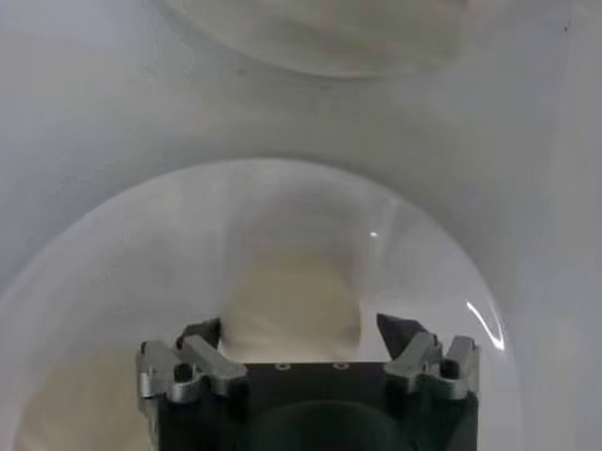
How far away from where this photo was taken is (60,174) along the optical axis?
21.0 centimetres

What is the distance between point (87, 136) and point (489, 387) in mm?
275

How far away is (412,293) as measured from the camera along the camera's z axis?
0.24m

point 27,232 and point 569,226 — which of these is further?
point 569,226

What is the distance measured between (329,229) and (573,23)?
0.23 metres

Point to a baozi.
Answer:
[293, 304]

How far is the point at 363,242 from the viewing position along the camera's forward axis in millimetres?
233

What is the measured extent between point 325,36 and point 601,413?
32.5 cm

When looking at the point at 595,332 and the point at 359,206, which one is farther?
the point at 595,332

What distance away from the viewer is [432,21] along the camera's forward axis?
10.29 inches

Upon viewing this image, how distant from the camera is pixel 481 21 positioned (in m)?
0.27

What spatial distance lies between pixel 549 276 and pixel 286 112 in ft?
0.70

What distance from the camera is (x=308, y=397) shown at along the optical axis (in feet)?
0.47

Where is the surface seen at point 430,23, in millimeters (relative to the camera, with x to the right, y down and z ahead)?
(82, -128, 261)

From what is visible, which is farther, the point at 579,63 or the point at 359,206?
the point at 579,63

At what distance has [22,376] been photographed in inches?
7.55

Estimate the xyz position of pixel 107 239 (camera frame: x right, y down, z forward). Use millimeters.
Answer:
(-96, 7, 195)

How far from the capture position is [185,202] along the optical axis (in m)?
0.20
